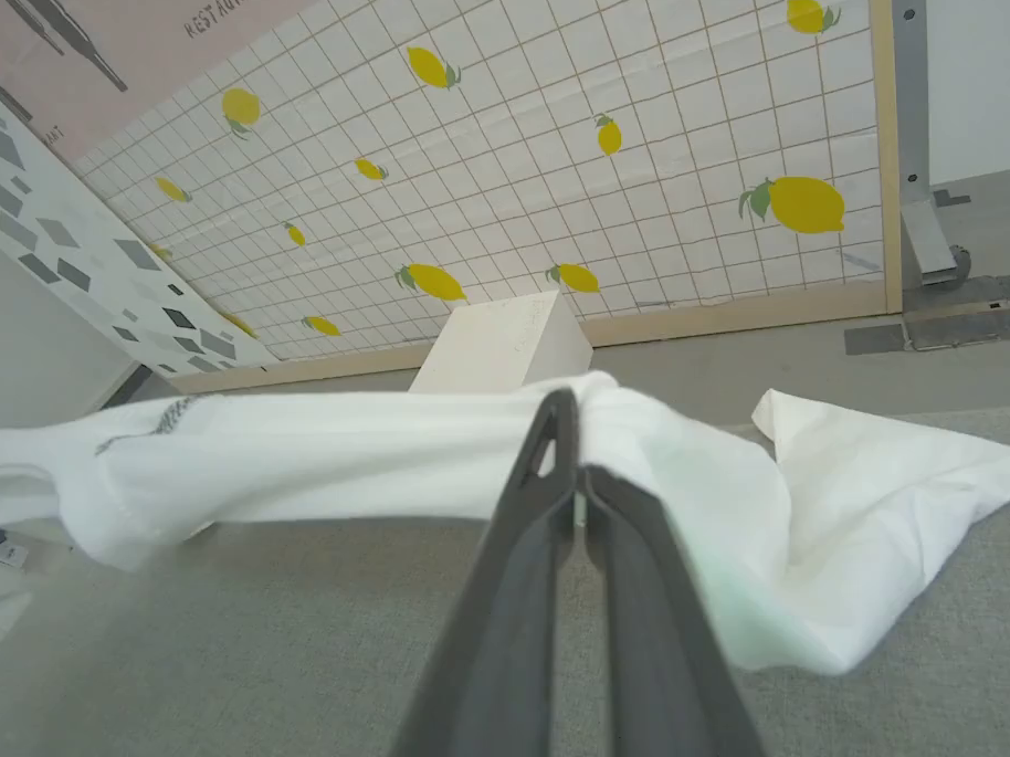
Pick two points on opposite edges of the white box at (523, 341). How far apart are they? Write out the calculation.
Real size: about 26.3 cm
Opposite edges: (427, 357), (583, 332)
Size in the image = sqrt((583 - 427)^2 + (357 - 332)^2) = 158 px
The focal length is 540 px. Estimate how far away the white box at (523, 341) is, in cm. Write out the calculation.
Depth = focal length * real size / size in the image = 540 * 26.3 / 158 = 89.9 cm
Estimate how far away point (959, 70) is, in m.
0.67
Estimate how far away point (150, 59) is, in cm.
74.1
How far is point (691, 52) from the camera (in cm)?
57.0
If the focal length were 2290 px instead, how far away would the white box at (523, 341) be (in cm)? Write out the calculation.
Depth = focal length * real size / size in the image = 2290 * 26.3 / 158 = 381.2 cm
